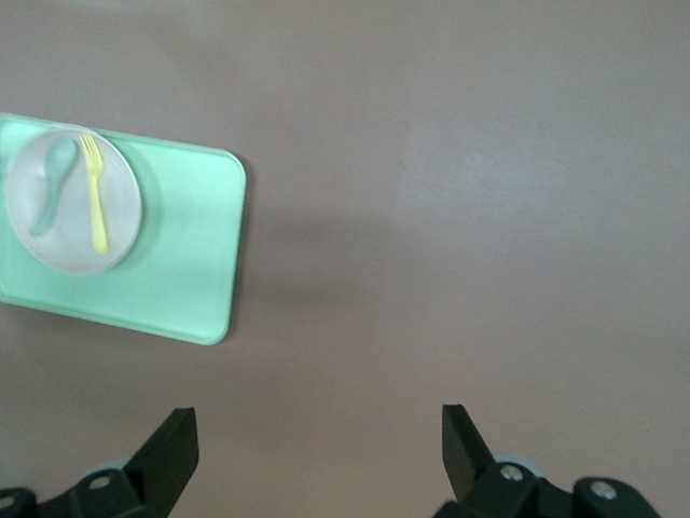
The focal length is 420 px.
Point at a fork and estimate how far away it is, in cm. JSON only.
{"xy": [92, 155], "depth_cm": 55.9}
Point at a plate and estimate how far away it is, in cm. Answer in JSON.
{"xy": [63, 247], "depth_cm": 58.9}
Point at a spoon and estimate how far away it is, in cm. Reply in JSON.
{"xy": [60, 157], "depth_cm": 54.9}
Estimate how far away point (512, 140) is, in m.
0.502
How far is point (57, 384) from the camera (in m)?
0.633
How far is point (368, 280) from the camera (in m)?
0.550
